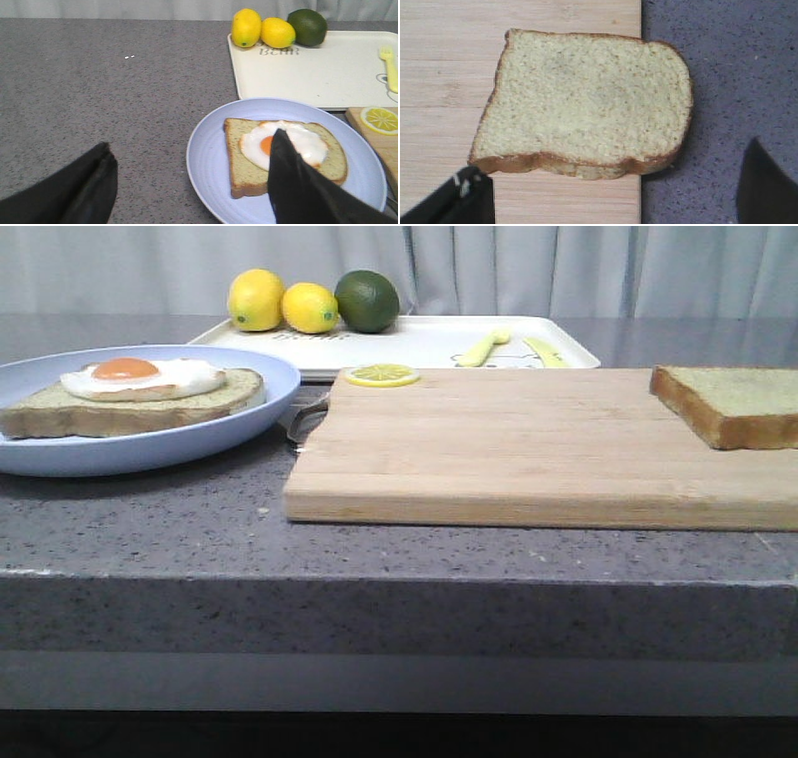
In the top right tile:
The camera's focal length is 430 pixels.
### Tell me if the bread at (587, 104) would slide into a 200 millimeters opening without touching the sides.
yes

